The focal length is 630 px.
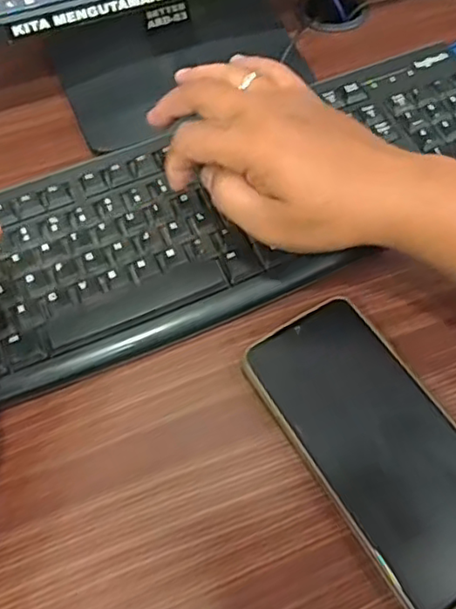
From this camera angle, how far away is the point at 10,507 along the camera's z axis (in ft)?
1.143

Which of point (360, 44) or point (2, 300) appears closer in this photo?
point (2, 300)

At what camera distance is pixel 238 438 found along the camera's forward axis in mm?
357

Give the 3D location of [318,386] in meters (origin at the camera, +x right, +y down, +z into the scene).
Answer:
(0.051, 0.045, 0.357)

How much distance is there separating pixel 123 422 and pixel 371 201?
0.602 ft

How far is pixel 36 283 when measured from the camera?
0.397 metres

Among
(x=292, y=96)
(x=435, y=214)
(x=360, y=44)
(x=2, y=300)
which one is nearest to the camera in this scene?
(x=435, y=214)

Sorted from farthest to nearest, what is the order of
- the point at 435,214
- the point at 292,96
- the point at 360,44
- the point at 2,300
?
the point at 360,44 > the point at 2,300 > the point at 292,96 > the point at 435,214

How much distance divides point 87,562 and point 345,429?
0.483 ft

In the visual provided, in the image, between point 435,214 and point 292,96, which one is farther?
point 292,96

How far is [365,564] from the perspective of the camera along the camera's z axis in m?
0.319

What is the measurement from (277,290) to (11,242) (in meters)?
0.176

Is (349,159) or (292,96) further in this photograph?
(292,96)

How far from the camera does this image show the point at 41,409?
37.5 centimetres

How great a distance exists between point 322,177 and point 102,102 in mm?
248

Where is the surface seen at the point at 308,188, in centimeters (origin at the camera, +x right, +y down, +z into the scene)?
(4.1, -6.0, 31.7)

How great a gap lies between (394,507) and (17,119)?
1.325 ft

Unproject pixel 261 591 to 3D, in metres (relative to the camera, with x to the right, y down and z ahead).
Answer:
(0.016, 0.137, 0.319)

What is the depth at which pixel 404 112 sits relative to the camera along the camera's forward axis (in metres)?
0.448

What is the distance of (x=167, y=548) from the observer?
332 mm

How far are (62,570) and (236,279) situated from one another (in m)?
0.183

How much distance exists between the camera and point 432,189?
0.313 meters

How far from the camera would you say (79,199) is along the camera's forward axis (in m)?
0.429
